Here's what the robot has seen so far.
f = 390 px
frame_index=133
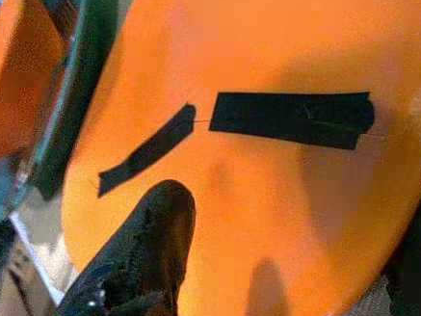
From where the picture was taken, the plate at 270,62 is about 136 millimeters away.
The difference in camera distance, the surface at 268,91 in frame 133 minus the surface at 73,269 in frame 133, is -127 millimeters.
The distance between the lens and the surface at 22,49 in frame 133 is 292 millimeters.
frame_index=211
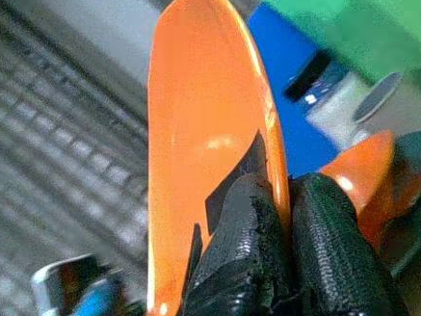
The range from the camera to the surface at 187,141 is 218 millimeters.
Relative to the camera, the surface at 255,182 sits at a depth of 86 millimeters.
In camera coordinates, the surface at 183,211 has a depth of 227 millimeters.
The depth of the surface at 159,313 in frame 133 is 68 millimeters.
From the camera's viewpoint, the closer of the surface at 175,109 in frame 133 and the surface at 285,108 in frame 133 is the surface at 285,108 in frame 133.
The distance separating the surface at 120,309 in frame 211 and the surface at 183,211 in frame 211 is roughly 72 millimeters.
